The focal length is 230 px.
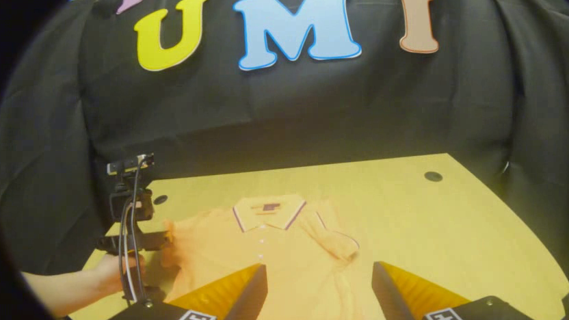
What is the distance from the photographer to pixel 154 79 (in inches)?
23.90

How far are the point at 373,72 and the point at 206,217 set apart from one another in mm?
628

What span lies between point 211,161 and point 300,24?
55.5cm

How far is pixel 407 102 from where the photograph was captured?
0.565 metres

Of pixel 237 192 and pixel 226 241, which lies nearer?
pixel 226 241

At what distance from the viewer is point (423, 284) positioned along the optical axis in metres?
0.087

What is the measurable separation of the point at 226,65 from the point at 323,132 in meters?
0.376

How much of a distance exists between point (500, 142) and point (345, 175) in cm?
63.9

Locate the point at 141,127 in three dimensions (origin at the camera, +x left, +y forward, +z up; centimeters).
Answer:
(53.9, 68.0, 14.4)

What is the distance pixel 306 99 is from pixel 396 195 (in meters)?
0.384

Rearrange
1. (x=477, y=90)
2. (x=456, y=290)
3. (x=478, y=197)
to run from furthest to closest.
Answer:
(x=477, y=90), (x=478, y=197), (x=456, y=290)

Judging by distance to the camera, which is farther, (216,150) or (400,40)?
(216,150)

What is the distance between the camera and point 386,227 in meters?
0.386

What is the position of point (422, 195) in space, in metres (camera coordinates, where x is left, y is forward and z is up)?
(-0.333, 0.449, -0.095)

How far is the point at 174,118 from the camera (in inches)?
25.96

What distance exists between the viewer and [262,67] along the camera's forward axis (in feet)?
1.897

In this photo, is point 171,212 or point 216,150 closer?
point 171,212

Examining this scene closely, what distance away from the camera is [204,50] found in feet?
1.858

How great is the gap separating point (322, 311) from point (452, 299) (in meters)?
0.254

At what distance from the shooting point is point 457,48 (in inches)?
17.29

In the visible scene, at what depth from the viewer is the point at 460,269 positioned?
23.7 cm

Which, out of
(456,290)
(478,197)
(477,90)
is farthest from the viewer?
(477,90)

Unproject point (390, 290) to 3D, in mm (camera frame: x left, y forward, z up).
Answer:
(-58, 93, -85)
